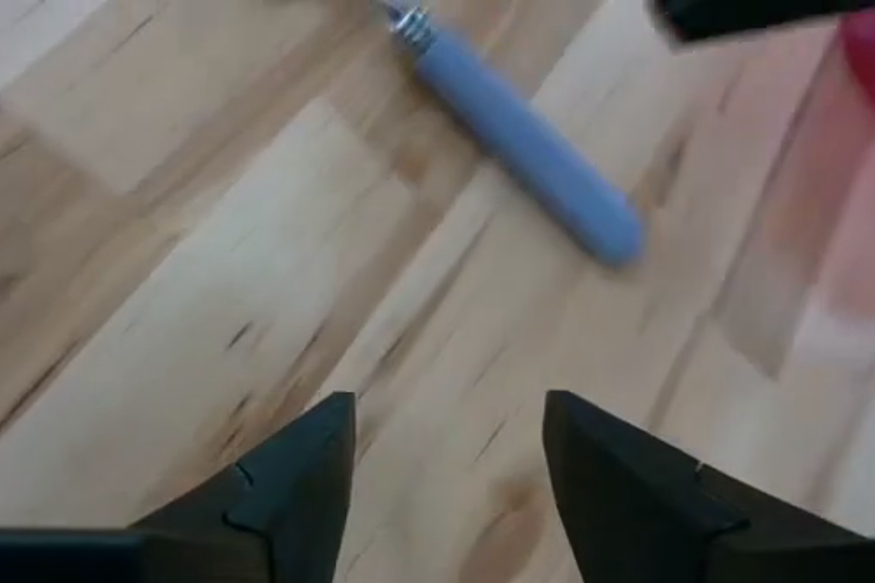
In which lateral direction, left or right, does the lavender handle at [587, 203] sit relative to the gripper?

right

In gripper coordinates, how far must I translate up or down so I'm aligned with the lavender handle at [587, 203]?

3.2 cm up

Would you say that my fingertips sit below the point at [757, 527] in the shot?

no

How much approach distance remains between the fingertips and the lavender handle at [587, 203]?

6.5 cm

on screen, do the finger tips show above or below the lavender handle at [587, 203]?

below

